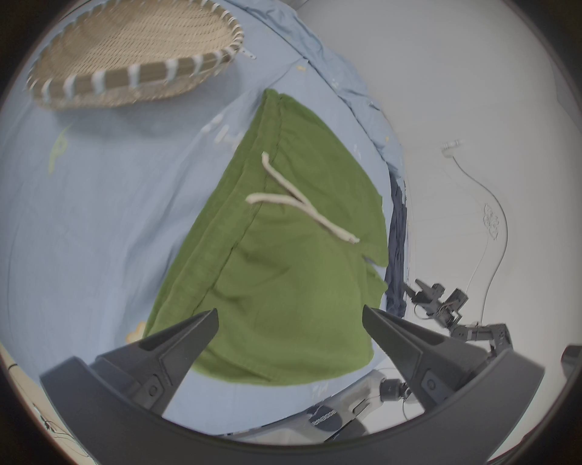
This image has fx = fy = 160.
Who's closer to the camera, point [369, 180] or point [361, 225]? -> The closer one is point [361, 225].
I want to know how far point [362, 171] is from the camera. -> It's 0.404 m away.
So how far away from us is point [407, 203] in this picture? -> Looks like 0.971 m.
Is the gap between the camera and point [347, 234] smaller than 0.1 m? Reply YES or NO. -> NO
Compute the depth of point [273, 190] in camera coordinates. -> Point [273, 190] sits about 0.179 m away.
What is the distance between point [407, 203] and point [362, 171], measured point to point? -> I get 0.859 m.
